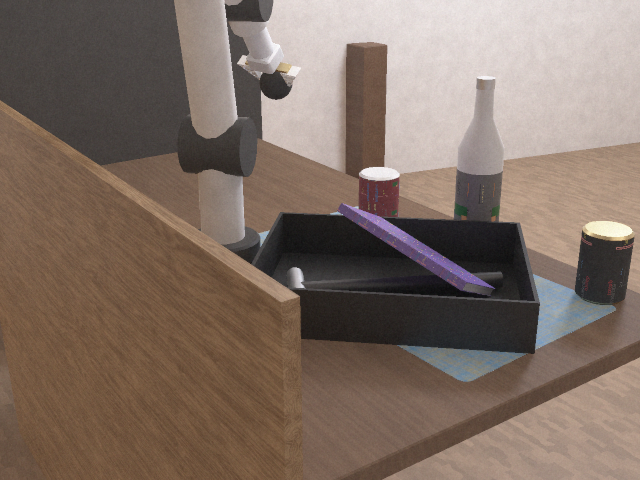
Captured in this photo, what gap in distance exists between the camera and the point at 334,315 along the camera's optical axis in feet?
3.57

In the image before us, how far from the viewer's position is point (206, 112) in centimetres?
124.4

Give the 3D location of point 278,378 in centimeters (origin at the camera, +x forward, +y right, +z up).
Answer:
(74.0, -3.8, -12.8)

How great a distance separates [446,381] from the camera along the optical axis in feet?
3.30

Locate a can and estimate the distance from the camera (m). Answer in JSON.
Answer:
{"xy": [604, 262], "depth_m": 1.172}

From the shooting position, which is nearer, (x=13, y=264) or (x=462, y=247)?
(x=462, y=247)

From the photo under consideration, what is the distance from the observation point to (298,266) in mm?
1333

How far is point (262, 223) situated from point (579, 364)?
69.0cm

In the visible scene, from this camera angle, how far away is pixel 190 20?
1166mm

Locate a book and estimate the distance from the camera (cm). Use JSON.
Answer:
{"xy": [417, 251], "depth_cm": 112.3}

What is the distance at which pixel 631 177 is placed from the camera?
3950 millimetres

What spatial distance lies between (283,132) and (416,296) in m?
2.73

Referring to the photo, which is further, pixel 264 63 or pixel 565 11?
pixel 565 11

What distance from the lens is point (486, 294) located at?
1206 millimetres

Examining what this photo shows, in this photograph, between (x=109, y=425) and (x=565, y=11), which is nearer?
(x=109, y=425)

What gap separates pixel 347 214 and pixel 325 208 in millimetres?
433

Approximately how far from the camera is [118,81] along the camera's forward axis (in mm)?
1862

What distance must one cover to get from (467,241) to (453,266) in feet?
0.50

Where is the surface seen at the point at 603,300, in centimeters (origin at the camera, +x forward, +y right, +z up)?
(119.3, 42.2, -9.0)
